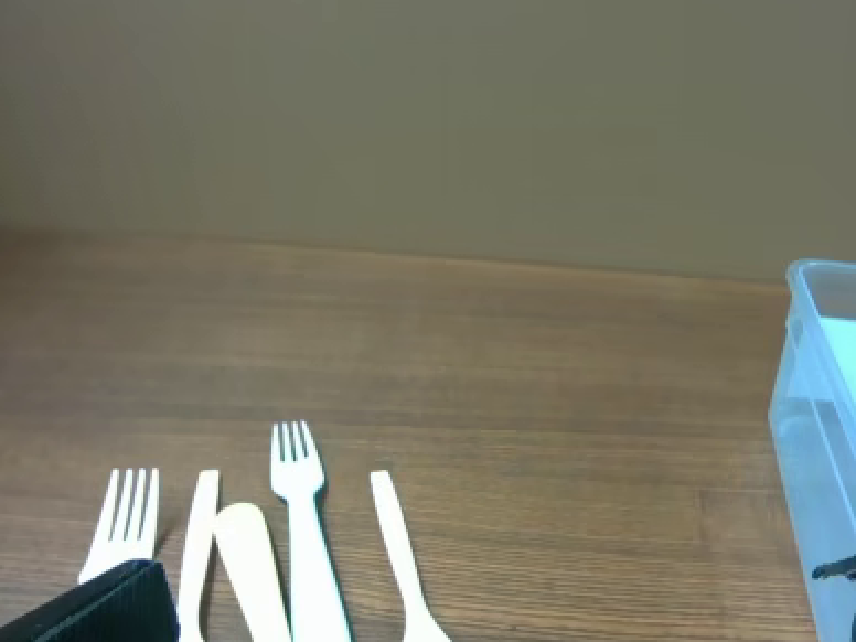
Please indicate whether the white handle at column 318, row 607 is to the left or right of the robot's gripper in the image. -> left
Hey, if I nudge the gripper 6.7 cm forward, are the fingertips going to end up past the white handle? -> no
